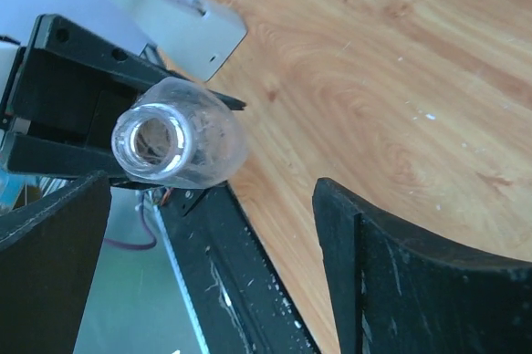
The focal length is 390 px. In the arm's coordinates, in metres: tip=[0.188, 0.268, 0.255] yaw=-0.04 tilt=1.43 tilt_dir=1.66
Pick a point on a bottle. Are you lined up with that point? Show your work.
Bottle: pixel (177, 135)
Spot straight below the gripper: (437, 263)
Error right in the image ≈ -0.008 m
Error up in the image ≈ 0.019 m
Image right, in the arm's axes = (cos(yaw), sin(yaw)) = (cos(-0.04), sin(-0.04)) = (0.999, -0.040)
Image up, in the arm's axes = (-sin(yaw), cos(yaw)) = (0.040, 0.999)
Move = error right · image right + error up · image up = -0.008 · (0.999, -0.040) + 0.019 · (0.040, 0.999) = (-0.007, 0.019) m
Goal = tip + move = (0.188, 0.268) + (-0.007, 0.019) = (0.181, 0.287) m
Length of the move = √((-0.007)² + 0.019²) = 0.02025 m
Lined up (within 0.02 m)? 0.02025 ≥ 0.02, so no
